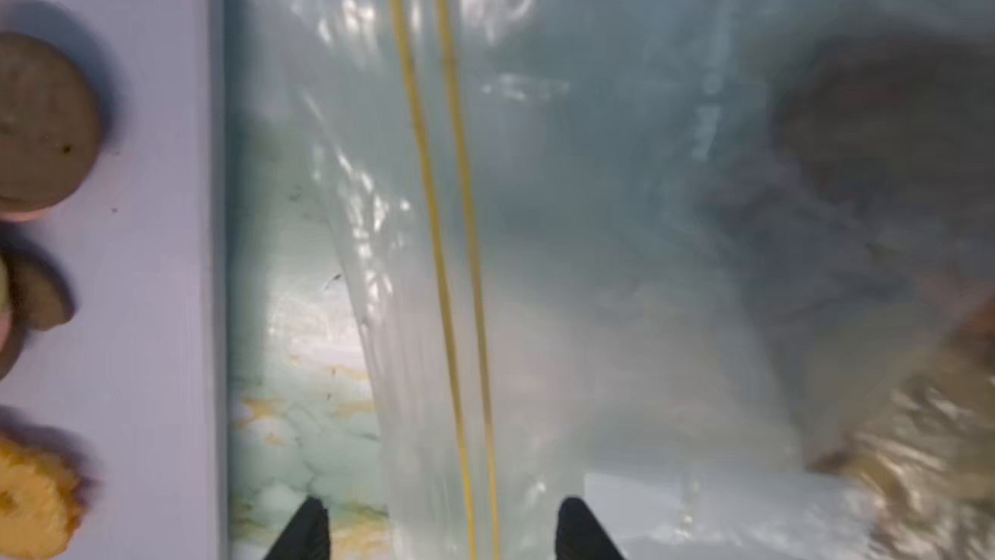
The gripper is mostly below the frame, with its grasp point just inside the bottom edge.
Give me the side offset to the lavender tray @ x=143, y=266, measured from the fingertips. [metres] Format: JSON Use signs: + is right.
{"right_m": -0.073}
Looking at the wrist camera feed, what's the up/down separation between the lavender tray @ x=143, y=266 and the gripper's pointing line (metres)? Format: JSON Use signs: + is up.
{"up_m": 0.025}
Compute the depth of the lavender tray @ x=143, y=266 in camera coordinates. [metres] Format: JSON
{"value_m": 0.128}
